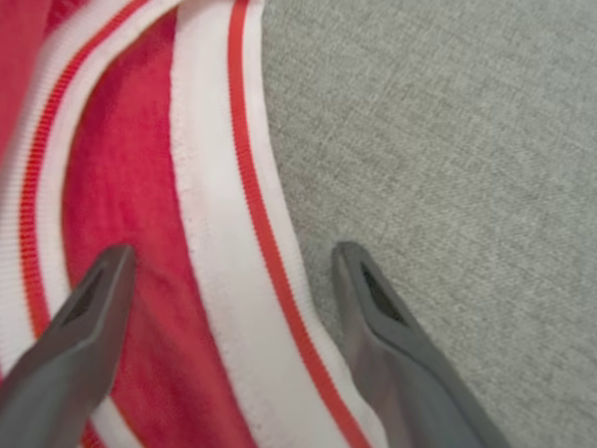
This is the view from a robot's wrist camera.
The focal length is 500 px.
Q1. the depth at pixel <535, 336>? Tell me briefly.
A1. It's 0.108 metres away.

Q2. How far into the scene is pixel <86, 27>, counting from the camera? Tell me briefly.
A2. I'd say 0.115 metres.

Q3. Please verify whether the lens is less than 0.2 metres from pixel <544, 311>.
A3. yes

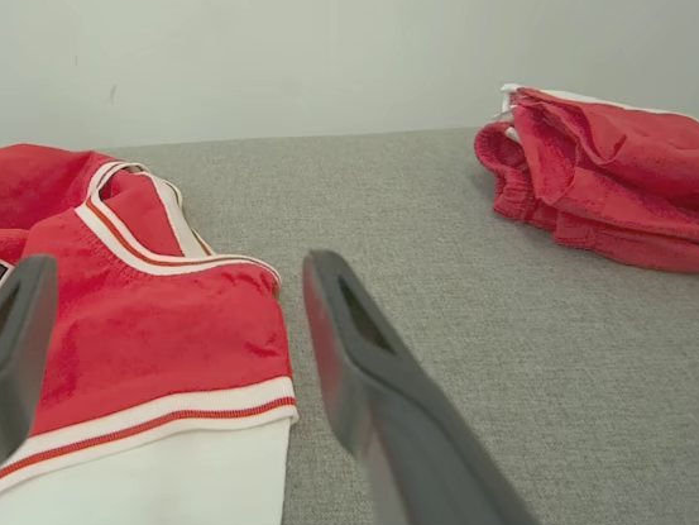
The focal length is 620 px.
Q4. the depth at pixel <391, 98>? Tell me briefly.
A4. It's 0.646 metres away.

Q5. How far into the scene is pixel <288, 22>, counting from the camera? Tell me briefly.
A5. I'd say 0.596 metres.

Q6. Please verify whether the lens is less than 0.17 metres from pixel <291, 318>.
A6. no

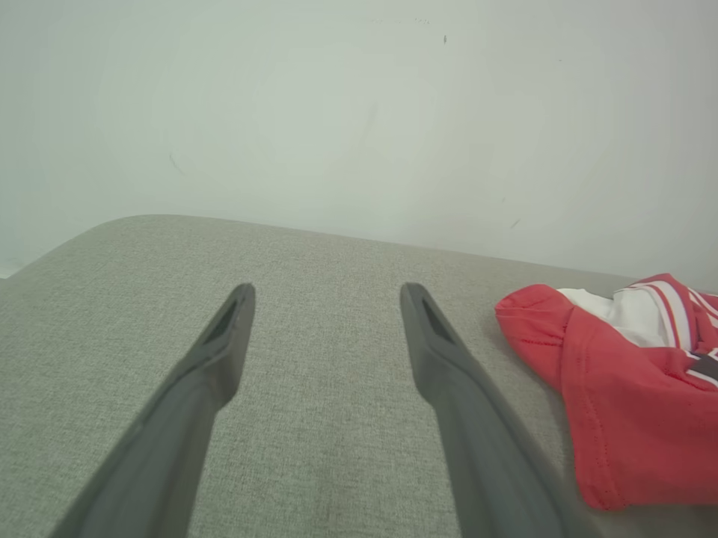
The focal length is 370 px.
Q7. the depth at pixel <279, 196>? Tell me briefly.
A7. It's 0.611 metres away.

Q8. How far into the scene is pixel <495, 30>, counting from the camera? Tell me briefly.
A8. I'd say 0.514 metres.

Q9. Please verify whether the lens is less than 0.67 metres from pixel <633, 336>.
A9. yes

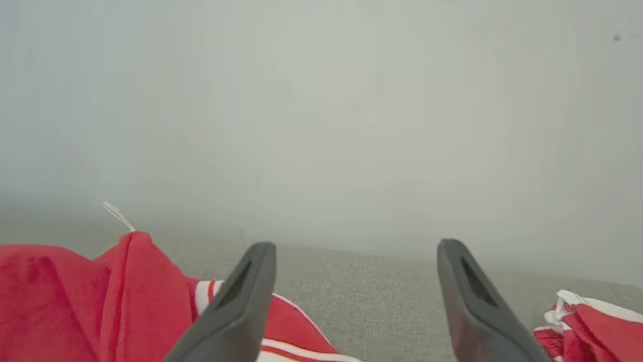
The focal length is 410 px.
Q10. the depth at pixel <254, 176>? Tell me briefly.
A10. It's 0.540 metres away.

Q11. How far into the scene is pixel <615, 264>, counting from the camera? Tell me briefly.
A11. I'd say 0.465 metres.

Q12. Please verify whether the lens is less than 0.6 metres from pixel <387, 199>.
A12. yes

